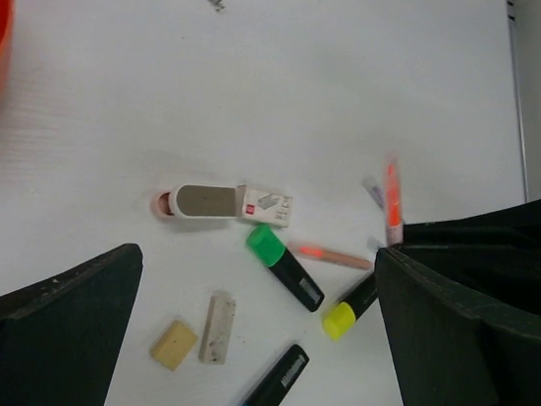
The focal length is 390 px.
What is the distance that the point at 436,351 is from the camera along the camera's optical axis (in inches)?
3.69

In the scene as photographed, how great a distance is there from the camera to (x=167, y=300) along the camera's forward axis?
0.310 m

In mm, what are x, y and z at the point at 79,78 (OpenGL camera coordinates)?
(-142, 93, -287)

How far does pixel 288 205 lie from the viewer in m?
0.368

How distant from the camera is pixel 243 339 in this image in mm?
346

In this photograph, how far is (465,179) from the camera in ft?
1.921

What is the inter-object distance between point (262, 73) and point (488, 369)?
35.5 centimetres

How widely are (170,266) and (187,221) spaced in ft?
0.131

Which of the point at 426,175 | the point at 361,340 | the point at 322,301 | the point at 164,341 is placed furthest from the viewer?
the point at 426,175

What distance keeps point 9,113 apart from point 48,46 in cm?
5.8

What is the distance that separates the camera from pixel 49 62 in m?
0.276

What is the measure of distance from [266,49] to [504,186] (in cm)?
50.3

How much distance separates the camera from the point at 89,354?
0.356 ft

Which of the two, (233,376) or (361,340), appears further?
(361,340)

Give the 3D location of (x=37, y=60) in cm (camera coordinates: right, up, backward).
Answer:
(-16.5, 10.0, -27.2)

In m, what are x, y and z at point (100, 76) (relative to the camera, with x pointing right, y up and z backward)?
(-0.131, 0.097, -0.296)

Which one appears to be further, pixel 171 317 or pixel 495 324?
pixel 171 317

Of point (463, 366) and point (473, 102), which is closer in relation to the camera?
point (463, 366)

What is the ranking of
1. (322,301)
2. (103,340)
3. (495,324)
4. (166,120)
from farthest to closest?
(322,301) > (166,120) > (103,340) > (495,324)

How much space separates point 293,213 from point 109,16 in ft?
0.767

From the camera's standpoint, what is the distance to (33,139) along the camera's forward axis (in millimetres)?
266

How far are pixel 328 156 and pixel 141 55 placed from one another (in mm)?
213

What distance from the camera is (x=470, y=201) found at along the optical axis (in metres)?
0.588
